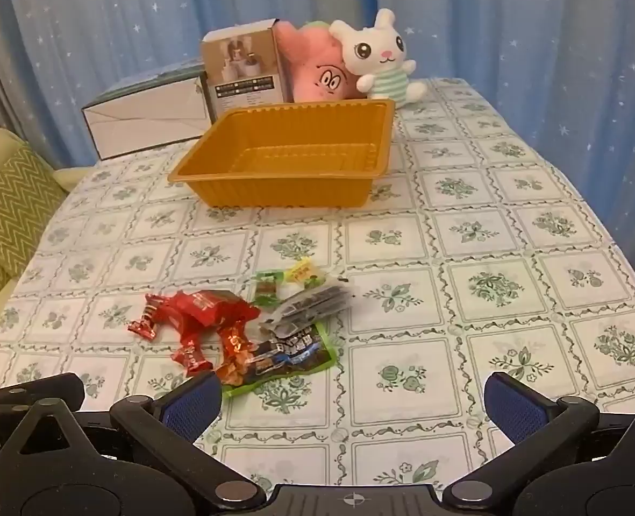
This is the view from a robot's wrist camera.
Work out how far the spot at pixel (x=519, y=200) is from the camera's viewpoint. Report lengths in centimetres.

44.2 centimetres

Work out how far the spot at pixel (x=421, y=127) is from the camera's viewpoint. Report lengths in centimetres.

60.7 centimetres

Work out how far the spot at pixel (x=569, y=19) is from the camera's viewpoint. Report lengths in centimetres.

64.0 centimetres

